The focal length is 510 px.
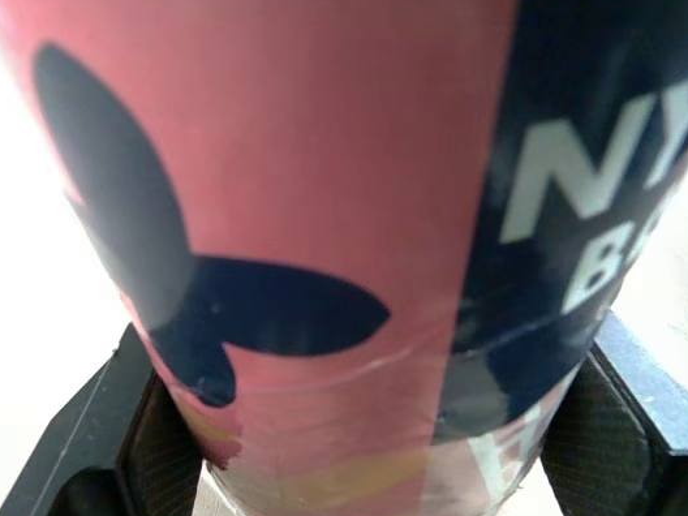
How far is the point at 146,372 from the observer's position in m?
0.067

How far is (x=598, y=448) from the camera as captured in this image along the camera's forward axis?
0.067 metres

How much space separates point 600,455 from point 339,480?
3.5 cm

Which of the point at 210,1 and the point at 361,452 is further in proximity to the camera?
the point at 361,452

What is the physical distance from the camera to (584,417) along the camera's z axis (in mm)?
69

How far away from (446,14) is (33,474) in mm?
63

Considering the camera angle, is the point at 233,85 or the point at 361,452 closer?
the point at 233,85

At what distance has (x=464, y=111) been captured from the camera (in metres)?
0.037

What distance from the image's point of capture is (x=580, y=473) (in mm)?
71

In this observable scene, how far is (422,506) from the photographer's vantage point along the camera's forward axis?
64 mm

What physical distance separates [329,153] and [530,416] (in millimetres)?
44

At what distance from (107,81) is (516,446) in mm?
61

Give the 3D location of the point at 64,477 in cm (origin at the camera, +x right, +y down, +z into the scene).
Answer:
(-3.1, 2.5, 5.6)

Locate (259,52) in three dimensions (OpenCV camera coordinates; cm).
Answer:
(-0.6, -1.4, 3.4)

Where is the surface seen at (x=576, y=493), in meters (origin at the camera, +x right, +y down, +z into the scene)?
(0.033, 0.033, 0.072)

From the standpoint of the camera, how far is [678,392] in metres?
0.062

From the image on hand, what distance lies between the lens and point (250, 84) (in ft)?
0.117

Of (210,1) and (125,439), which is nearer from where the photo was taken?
(210,1)

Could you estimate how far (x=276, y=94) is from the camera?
0.036 meters

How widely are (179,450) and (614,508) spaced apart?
0.188ft
